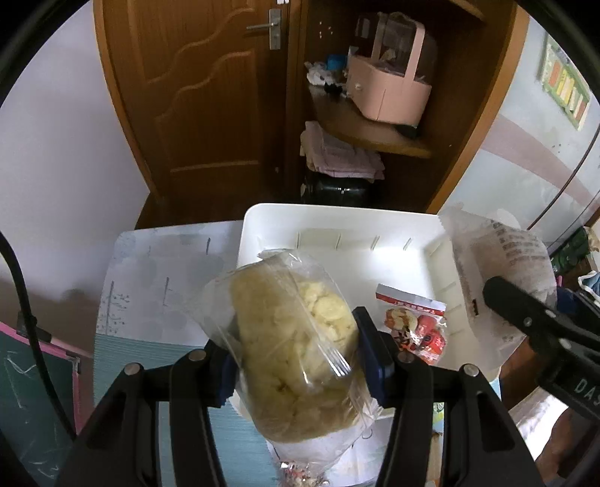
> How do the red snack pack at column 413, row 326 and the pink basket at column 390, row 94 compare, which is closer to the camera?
the red snack pack
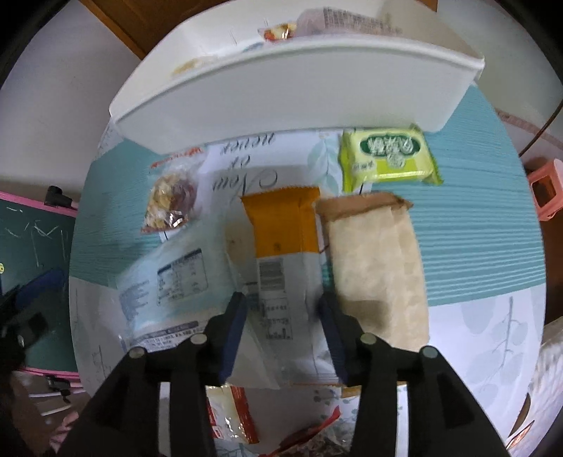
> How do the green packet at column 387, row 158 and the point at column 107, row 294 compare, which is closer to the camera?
the green packet at column 387, row 158
